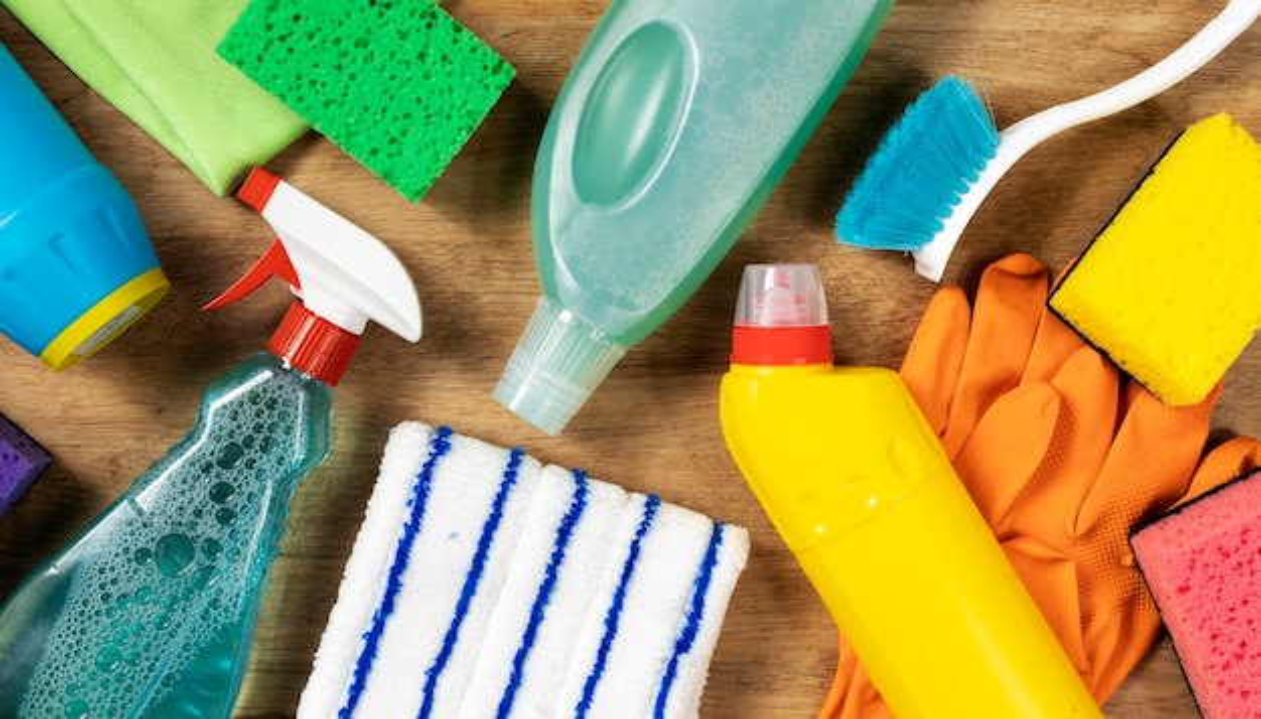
From one end to the other, the spray bottle trigger is roughly 4.4 cm.
In the real world, the longest dimension of the brush bristle is about 8.5 cm.
To grasp the red bottle cap at (313, 345), the gripper must open about 3.5 cm.
The red bottle cap on yellow bottle at (780, 317) has a width of 4.4 cm.
